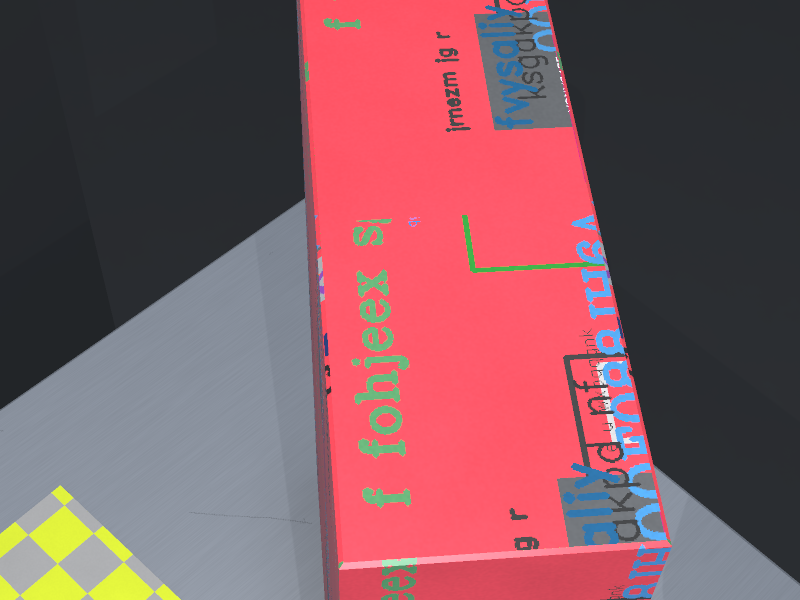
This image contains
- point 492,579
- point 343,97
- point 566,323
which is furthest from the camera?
point 343,97

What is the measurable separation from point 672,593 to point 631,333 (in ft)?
3.742

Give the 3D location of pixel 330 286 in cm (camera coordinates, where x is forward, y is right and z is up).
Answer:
(25.1, -1.3, 0.2)

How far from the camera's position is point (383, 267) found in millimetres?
254

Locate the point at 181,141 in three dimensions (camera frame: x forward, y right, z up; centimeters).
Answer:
(184.3, -29.2, 21.2)

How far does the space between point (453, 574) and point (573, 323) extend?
5.2cm

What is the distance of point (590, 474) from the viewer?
0.229m

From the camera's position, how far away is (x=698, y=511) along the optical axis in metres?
0.569

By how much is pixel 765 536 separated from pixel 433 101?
4.355ft

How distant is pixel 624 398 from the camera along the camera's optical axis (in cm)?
23.8

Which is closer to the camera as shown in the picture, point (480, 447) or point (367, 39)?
point (480, 447)

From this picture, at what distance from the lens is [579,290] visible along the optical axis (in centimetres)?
25.2

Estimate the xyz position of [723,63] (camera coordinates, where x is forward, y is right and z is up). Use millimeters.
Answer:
(1961, 461, 337)

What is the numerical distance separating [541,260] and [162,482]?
0.349 meters

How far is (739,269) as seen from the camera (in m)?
1.736

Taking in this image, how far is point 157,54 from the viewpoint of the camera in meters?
1.942

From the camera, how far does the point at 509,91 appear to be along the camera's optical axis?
0.282 metres

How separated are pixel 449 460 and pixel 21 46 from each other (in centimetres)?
68.0

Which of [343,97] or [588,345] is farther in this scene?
[343,97]

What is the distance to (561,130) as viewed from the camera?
27.6 cm

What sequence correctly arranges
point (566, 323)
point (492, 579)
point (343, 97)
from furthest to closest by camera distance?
1. point (343, 97)
2. point (566, 323)
3. point (492, 579)

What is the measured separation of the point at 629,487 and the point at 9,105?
71.1 cm
